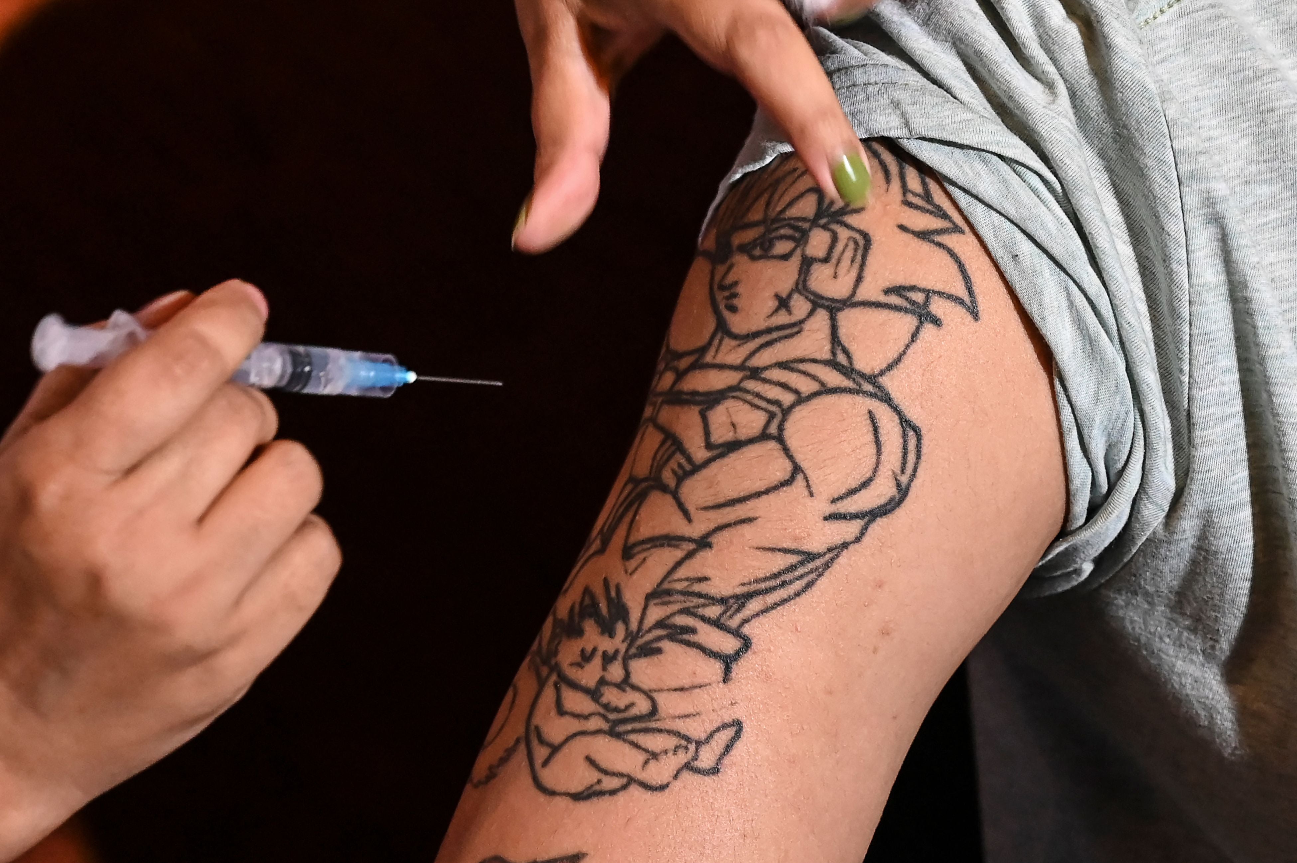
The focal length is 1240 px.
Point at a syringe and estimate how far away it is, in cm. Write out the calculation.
Position in the image: (253, 367)
Edge pixels: (31, 336), (498, 383)
Apparent size = √((498 - 31)² + (383 - 336)²) = 469 px
Real size ≈ 10.5 cm
Distance = focal length · real size / apparent size = 1240 · 10.5 / 469 = 27.8 cm
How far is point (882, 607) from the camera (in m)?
0.254
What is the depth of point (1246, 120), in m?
0.273
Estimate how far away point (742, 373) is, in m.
0.267
